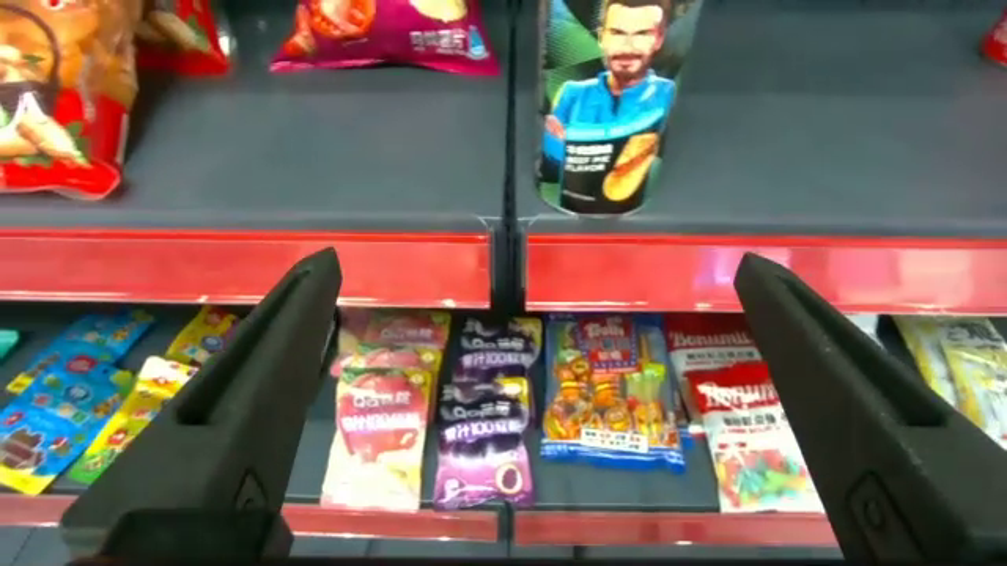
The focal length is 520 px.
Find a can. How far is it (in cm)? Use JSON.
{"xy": [617, 41], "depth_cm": 19.5}
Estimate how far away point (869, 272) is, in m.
0.25
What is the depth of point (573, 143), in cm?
23.1
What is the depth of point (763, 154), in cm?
29.9
